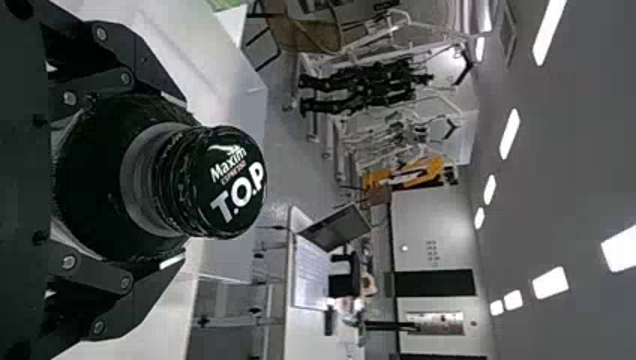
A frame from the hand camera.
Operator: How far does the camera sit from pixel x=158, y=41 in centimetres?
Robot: 39.1
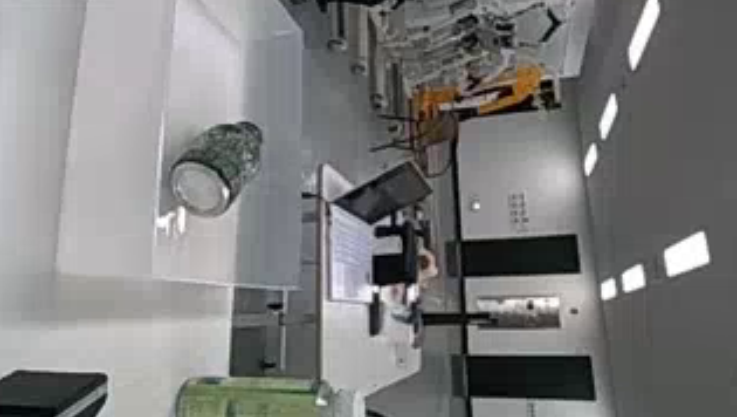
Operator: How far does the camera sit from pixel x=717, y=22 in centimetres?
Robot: 360.5
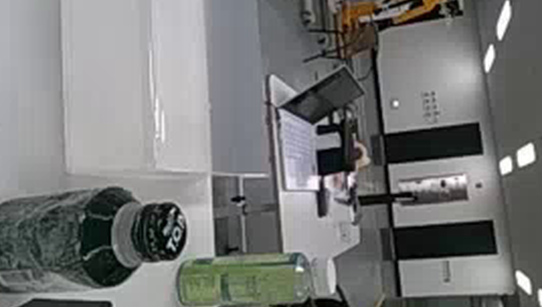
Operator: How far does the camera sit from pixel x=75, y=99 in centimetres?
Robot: 38.2
